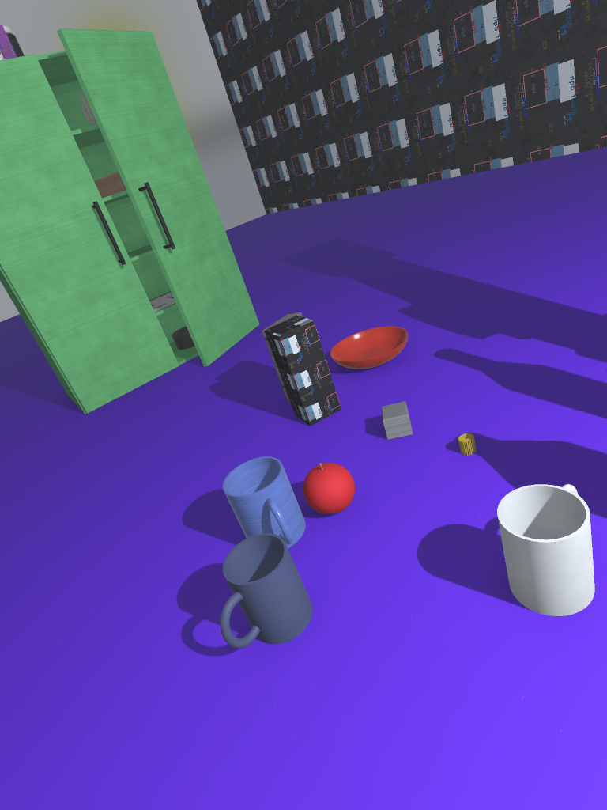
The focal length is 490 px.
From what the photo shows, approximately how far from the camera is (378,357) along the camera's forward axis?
3.398ft

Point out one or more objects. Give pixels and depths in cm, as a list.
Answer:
- gear (467, 444): 71.7 cm

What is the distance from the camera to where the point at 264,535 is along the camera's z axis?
56.2 centimetres

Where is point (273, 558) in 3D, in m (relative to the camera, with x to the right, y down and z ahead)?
(-0.035, 0.180, 0.579)

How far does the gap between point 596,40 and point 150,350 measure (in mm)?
2629

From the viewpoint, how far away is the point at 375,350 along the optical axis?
45.87 inches

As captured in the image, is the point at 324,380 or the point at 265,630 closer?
the point at 265,630

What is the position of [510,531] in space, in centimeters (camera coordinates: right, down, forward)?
(19.0, 11.7, 45.4)

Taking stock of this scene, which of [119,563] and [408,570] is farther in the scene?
[119,563]

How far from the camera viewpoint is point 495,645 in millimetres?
468

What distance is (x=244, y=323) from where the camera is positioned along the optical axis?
63.06 inches

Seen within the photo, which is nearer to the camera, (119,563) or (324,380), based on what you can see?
(119,563)

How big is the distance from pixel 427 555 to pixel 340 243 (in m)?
2.191

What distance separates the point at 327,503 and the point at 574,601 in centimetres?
30.8

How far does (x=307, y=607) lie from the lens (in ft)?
1.819

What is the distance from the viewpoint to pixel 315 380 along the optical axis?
0.926 metres

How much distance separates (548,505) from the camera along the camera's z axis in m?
0.500

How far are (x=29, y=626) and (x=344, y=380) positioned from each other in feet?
2.345
